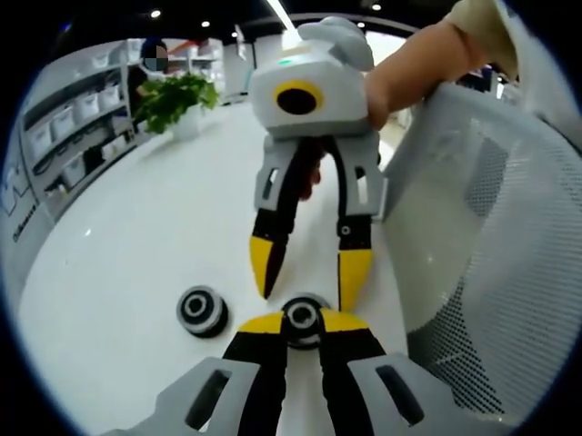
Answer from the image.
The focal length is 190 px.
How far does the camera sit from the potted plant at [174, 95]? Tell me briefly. Its depth is about 47.3 cm.
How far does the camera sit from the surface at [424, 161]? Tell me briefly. Its depth is about 19.6 cm.
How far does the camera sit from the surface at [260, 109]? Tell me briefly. Its depth is about 10.1 cm.
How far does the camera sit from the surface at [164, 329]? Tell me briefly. Its depth is about 12.5 cm.
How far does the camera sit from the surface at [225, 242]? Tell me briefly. Its depth is about 20.3 cm.
